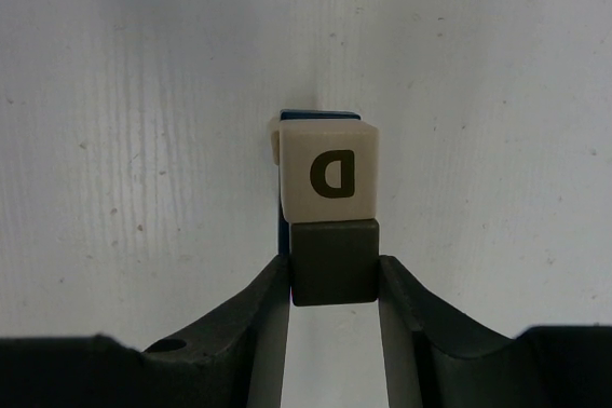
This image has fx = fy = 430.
| TCP to the wood block tower near 324,173 along tool axis | 1 cm |
